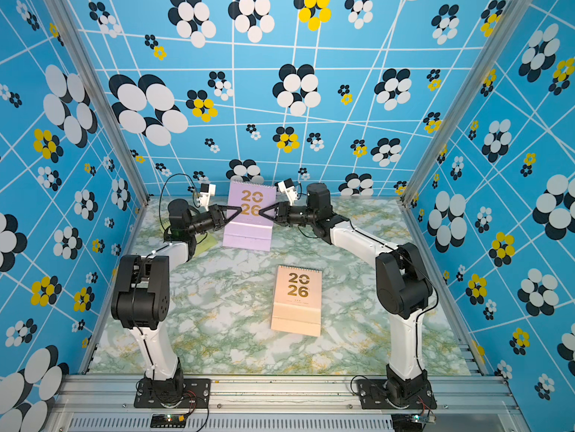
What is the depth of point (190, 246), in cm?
76.1
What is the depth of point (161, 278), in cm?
52.9
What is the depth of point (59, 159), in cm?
74.8
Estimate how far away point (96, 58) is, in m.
0.825
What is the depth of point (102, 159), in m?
0.962
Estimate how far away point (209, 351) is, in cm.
82.7
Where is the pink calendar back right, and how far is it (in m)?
(297, 296), 0.882 m
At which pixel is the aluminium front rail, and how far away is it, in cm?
(288, 406), 73.9 cm
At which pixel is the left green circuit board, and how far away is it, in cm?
(157, 421), 73.0 cm
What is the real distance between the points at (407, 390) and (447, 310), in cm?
41.5
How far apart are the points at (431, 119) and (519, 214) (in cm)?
43.3
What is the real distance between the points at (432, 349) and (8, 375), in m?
1.107
